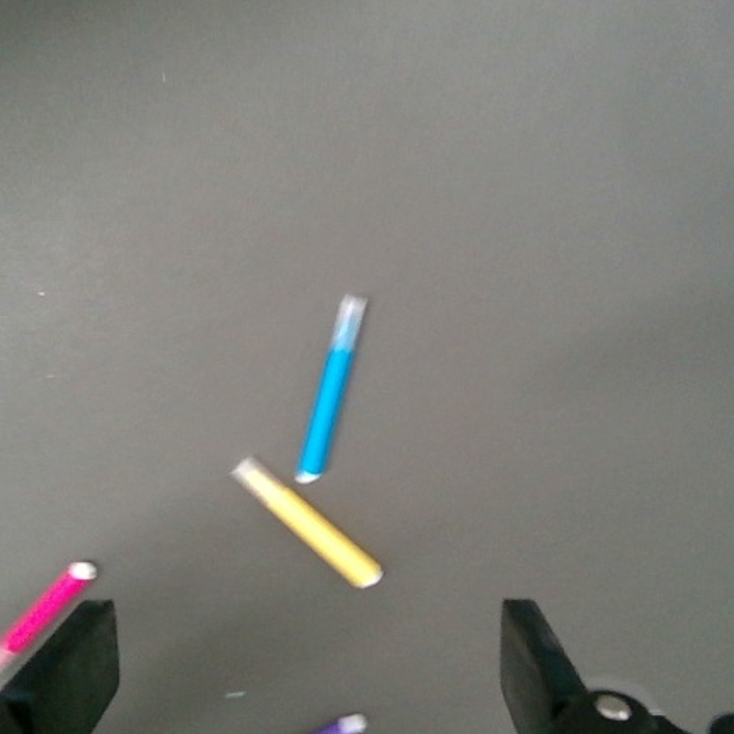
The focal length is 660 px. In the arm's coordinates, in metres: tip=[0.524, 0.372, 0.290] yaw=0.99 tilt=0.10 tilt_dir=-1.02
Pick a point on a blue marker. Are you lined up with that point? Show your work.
Blue marker: pixel (328, 393)
Spot straight below the gripper: (337, 391)
Gap right in the picture ≈ -0.006 m
Gap up in the picture ≈ 0.000 m
Picture right, in the arm's axes = (cos(yaw), sin(yaw)) = (cos(0.99), sin(0.99)) = (0.549, 0.836)
Picture up, in the arm's axes = (-sin(yaw), cos(yaw)) = (-0.836, 0.549)
Move = gap right × picture right + gap up × picture up = -0.006 × (0.549, 0.836) + 0.000 × (-0.836, 0.549) = (-0.003, -0.005) m
New position = tip + move = (0.524, 0.372) + (-0.003, -0.005) = (0.521, 0.367) m
Distance to move = √((-0.003)² + (-0.005)²) = 0.006 m
Lined up (within 0.02 m)? 0.006 < 0.02, so yes
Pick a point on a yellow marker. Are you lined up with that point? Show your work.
Yellow marker: pixel (308, 522)
Spot straight below the gripper: (337, 391)
Gap right in the picture ≈ -0.021 m
Gap up in the picture ≈ -0.097 m
Picture right, in the arm's axes = (cos(yaw), sin(yaw)) = (cos(0.99), sin(0.99)) = (0.549, 0.836)
Picture up, in the arm's axes = (-sin(yaw), cos(yaw)) = (-0.836, 0.549)
Move = gap right × picture right + gap up × picture up = -0.021 × (0.549, 0.836) + (-0.097) × (-0.836, 0.549) = (0.070, -0.071) m
New position = tip + move = (0.524, 0.372) + (0.070, -0.071) = (0.594, 0.301) m
Distance to move = √(0.070² + (-0.071)²) = 0.100 m
Lined up (within 0.02 m)? 0.100 ≥ 0.02, so no
